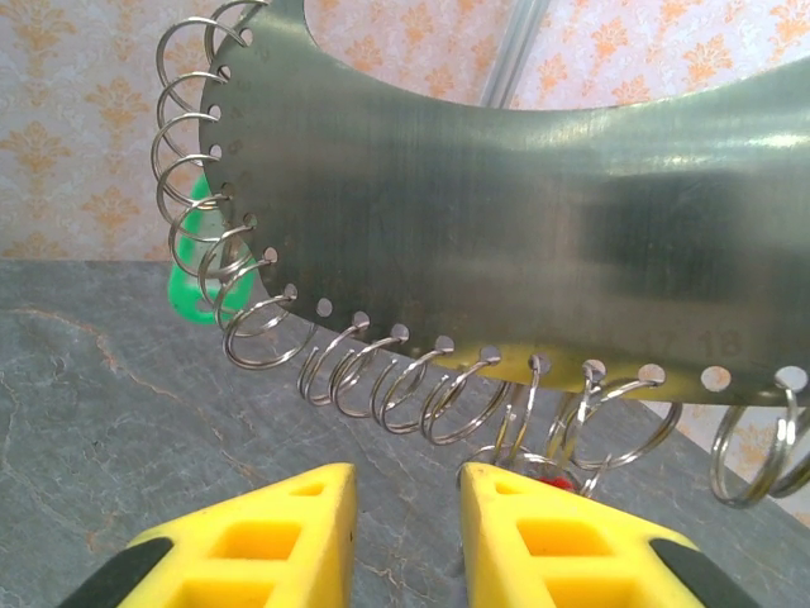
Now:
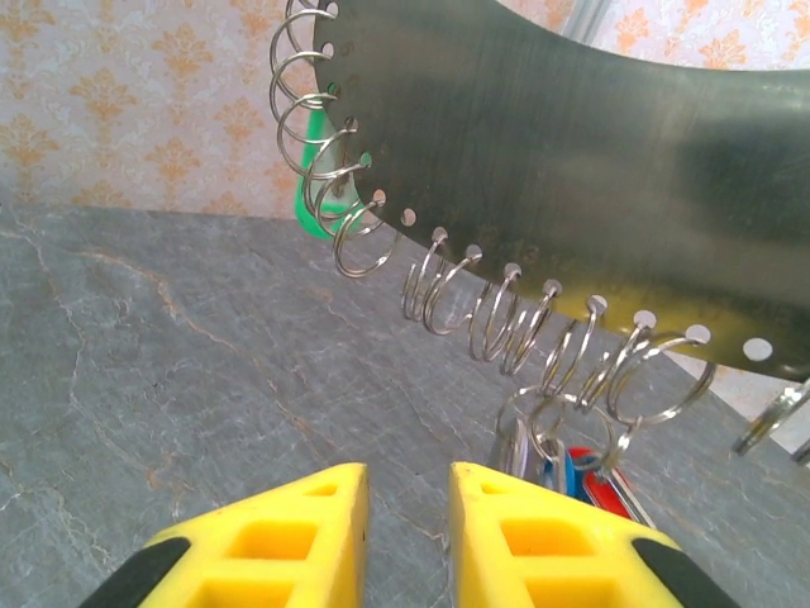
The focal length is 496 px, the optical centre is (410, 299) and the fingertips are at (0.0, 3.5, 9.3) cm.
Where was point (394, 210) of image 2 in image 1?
[308, 302]
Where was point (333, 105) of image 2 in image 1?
[228, 204]
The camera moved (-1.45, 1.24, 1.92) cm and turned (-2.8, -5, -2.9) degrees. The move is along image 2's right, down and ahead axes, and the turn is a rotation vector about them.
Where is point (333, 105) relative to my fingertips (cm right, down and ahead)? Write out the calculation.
Same point in image 1: (228, 204)
Lens distortion: small
Corrected for the turn = (228, 204) rotated by (2.8, 5, 2.9) degrees = (280, 174)
Shift in y = 174 - 105 = 69 px
Pixels from centre = 174 - 299 = -125 px
Depth = (focal length * move down - pixels from centre * move ahead) / shift = (496 * 1.24 - (-125) * 1.92) / 69 = (615.04 - (-240)) / 69 = 855.04 / 69 = 12.4 cm
Right of the camera = (x - centre x) * depth / focal length = (333 - 410) * 12.4 / 496 = -1.9 cm
Down from the camera = (y - centre y) * depth / focal length = (105 - 299) * 12.4 / 496 = -4.8 cm
Offset = (right, down, depth) - fingertips = (-1.9, -4.8, 12.4) - (0.0, 3.5, 9.3) = (-1.9, -8.3, 3.1) cm
Would the fingertips close on that exact spot? no
